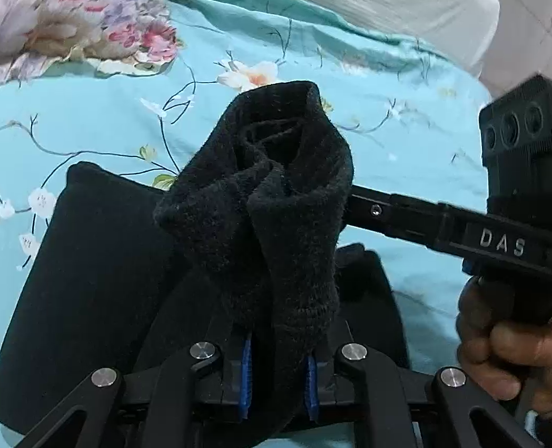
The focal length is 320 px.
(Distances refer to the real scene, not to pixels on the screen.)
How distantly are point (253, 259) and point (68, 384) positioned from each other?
0.371 ft

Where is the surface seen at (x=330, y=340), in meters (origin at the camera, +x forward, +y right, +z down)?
(0.088, 0.016, 0.034)

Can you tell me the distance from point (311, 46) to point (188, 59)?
0.765 feet

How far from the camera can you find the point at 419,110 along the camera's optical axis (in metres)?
0.474

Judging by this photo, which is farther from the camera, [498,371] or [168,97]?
[168,97]

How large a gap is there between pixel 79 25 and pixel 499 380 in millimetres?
529

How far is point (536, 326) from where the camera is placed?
121mm

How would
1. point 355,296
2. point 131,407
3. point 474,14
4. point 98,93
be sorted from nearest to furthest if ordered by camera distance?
point 131,407
point 355,296
point 98,93
point 474,14

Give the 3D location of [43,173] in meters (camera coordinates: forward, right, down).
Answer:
(0.229, -0.204, -0.041)

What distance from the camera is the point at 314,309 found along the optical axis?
82 millimetres

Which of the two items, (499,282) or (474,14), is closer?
(499,282)

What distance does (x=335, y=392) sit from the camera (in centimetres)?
7.1

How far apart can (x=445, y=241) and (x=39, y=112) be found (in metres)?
0.369

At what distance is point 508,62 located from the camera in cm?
99.4

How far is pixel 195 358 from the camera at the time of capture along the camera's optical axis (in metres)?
0.079

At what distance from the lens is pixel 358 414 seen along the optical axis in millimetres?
67

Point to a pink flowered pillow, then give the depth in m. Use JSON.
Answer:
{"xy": [32, 10], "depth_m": 0.252}

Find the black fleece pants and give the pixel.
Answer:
(264,220)

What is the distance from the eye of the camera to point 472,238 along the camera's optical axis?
103 mm
